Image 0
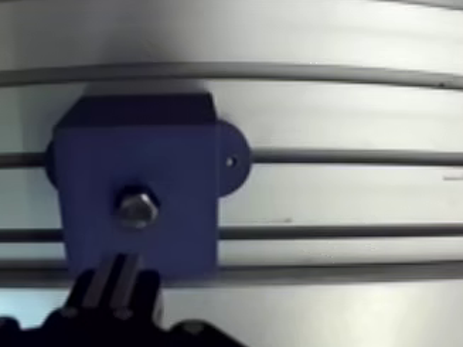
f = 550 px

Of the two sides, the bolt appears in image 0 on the left.
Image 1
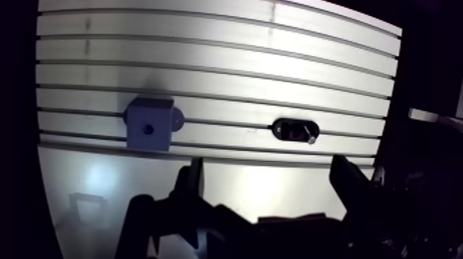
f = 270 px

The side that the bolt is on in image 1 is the right.
